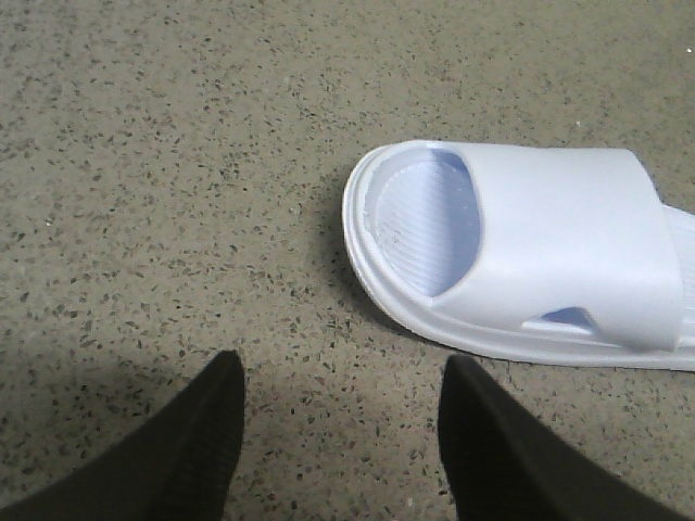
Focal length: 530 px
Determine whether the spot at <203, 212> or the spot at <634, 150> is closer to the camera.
the spot at <203, 212>

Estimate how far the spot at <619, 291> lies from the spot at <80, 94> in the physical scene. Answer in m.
~0.221 meters

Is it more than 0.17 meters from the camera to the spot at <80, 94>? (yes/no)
yes

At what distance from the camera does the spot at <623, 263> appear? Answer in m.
~0.202 meters

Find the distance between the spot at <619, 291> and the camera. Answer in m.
~0.198 meters

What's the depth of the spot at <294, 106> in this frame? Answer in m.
~0.256 meters

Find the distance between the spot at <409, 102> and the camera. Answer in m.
~0.288 meters

